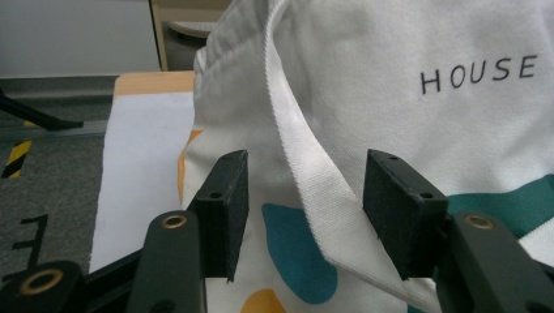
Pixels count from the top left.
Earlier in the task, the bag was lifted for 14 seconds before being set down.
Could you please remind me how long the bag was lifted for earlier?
14 seconds.
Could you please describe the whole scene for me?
A black two-fingered gripper is positioned around the strap of a pale fabric bag, which has printed lettering and colourful rounded shapes on it. The bag rests on a white surface with a light wooden edge. Behind it there is a grey floor with a strip of yellow and black tape.
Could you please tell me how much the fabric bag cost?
Sorry, I can't tell its price from the photo.
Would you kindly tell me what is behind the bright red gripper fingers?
The gripper fingers are black, not red; a pale fabric bag is behind them.
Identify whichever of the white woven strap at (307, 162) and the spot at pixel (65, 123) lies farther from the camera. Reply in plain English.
Looks like the spot at pixel (65, 123).
